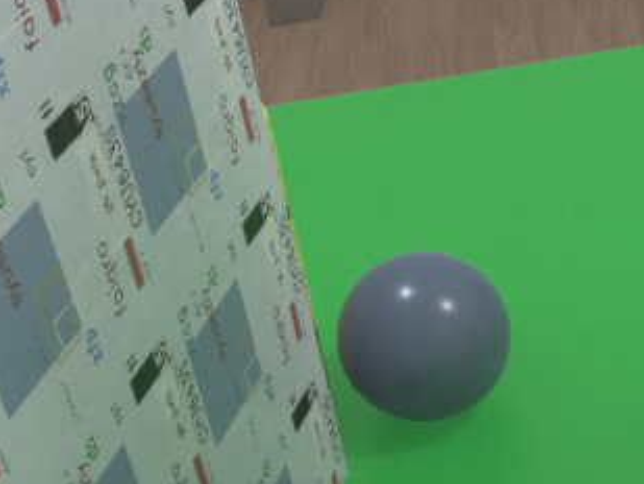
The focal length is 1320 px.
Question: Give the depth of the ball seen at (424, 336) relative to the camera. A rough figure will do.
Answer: 495 mm.

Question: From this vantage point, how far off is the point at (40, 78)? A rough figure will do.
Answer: 319 mm.

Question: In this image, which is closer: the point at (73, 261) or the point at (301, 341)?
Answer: The point at (73, 261).

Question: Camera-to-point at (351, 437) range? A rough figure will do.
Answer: 536 mm.

